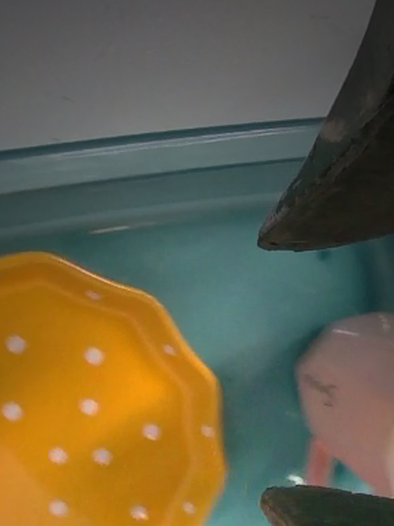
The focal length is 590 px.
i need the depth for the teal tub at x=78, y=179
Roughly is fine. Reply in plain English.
29 cm, roughly.
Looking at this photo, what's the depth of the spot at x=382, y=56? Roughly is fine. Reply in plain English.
That's 8 cm.
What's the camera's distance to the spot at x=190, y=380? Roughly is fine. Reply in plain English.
Somewhere near 29 cm.
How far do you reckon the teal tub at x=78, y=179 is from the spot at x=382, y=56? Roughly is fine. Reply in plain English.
~22 cm
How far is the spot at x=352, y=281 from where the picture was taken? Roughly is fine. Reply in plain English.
Close to 33 cm.
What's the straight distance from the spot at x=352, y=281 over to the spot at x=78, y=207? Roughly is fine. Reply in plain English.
They're about 15 cm apart.
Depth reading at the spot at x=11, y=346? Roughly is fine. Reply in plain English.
About 27 cm from the camera.
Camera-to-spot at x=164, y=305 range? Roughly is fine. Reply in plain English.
Close to 30 cm.
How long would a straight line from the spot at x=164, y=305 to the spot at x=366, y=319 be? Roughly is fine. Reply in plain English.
Close to 10 cm.
